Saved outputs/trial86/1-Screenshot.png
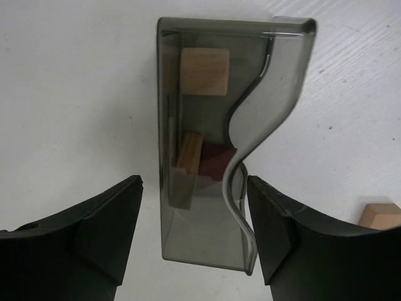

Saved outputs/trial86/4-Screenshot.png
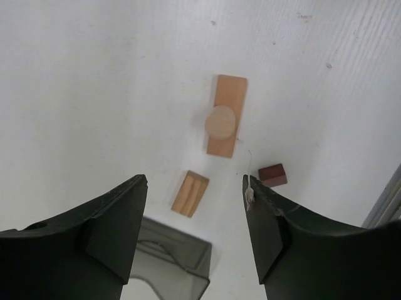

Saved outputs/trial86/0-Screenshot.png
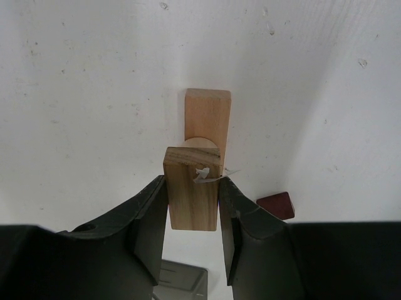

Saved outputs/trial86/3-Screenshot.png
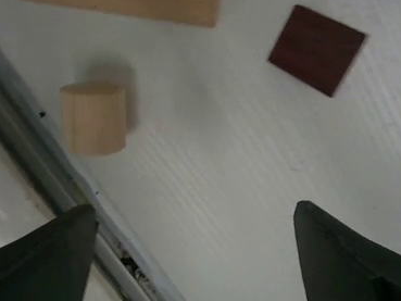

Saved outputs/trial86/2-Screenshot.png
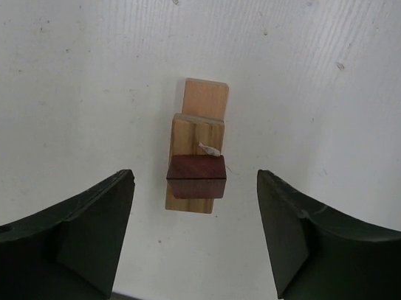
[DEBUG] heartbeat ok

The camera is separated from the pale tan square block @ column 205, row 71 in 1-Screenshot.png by 15.3 cm.
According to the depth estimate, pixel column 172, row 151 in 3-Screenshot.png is 22.3 cm from the camera.
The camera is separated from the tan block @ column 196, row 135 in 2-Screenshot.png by 16.0 cm.
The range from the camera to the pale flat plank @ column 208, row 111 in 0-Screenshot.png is 16.0 cm.
